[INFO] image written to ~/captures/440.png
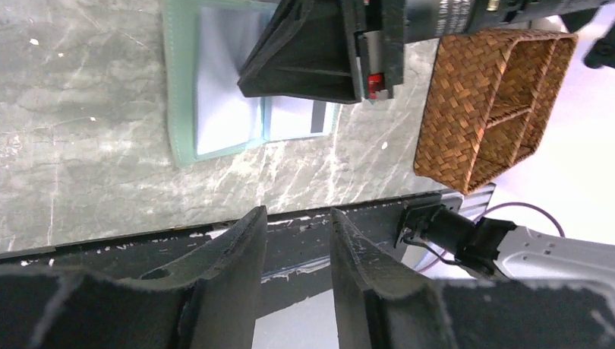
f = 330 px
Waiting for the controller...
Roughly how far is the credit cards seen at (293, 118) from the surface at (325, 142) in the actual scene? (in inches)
2.0 inches
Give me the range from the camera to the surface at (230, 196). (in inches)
10.8 inches
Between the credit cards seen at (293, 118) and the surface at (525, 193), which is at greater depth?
the surface at (525, 193)
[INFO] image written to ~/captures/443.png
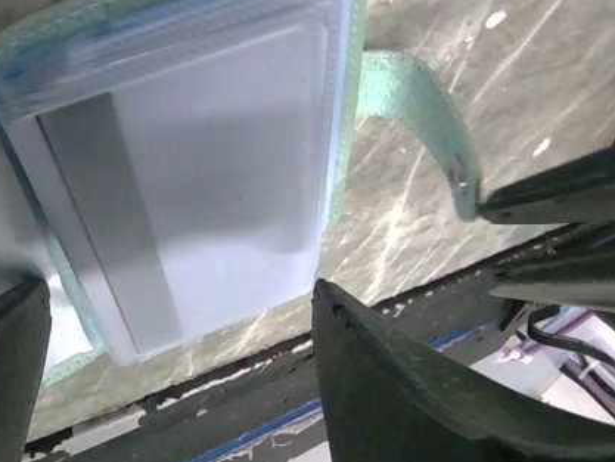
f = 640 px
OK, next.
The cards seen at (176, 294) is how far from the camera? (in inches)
5.9 inches
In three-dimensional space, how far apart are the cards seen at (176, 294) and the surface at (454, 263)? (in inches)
7.9 inches
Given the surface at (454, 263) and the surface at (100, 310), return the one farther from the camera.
the surface at (454, 263)
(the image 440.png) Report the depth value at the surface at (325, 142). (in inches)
12.7 inches
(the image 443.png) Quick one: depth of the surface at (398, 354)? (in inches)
3.9 inches
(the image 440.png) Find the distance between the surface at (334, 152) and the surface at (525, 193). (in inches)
23.1 inches
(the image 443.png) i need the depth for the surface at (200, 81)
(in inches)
4.3 inches
